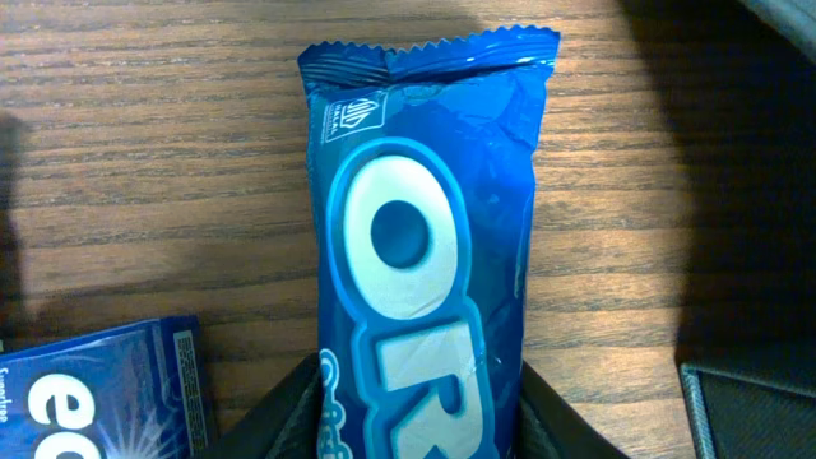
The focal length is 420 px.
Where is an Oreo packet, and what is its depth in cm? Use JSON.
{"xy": [426, 112], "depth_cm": 7.3}
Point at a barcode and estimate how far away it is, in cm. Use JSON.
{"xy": [185, 351], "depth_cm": 8.8}
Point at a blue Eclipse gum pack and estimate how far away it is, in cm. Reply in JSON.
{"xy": [103, 390], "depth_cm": 7.8}
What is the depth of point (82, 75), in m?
0.11
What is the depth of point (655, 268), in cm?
11.8
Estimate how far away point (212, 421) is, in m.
0.10
